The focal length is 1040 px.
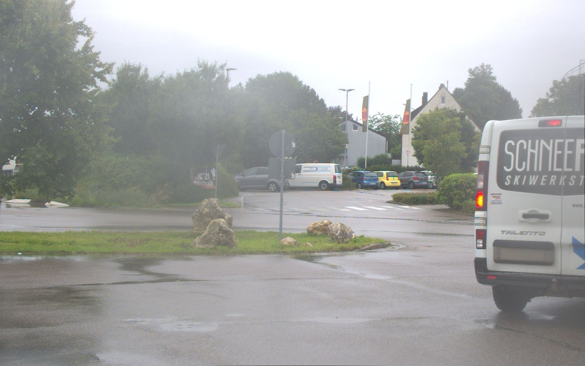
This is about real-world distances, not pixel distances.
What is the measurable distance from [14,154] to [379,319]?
43.6ft

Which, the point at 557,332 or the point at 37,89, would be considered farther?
the point at 37,89

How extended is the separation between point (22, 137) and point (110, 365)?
14950 millimetres

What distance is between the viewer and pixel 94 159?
22131 millimetres

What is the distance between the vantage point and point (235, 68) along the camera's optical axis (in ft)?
162

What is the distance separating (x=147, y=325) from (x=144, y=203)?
35062mm

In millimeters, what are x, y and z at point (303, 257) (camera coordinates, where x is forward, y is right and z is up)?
(18893, 229, -1408)

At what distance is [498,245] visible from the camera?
987 cm

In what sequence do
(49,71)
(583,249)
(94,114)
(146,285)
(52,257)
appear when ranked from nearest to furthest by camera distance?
1. (583,249)
2. (146,285)
3. (52,257)
4. (49,71)
5. (94,114)

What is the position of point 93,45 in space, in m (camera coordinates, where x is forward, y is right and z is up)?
(22.37, -4.21, 2.84)

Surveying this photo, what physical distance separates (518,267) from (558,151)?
3.76 ft

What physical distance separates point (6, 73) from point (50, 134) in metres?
1.79

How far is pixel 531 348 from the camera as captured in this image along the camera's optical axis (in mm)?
8993

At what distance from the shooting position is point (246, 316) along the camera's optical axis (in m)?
10.3

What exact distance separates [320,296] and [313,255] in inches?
258

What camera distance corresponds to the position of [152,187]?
48804mm

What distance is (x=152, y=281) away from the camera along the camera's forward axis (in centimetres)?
1298

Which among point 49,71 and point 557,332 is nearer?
point 557,332

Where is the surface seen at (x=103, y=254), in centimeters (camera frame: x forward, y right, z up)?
(1719, -308, -122)

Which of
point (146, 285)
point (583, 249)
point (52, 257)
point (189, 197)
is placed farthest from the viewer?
point (189, 197)

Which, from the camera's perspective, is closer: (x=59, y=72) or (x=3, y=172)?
(x=59, y=72)

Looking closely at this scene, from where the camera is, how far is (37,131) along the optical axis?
21807 mm

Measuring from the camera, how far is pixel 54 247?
57.6 ft
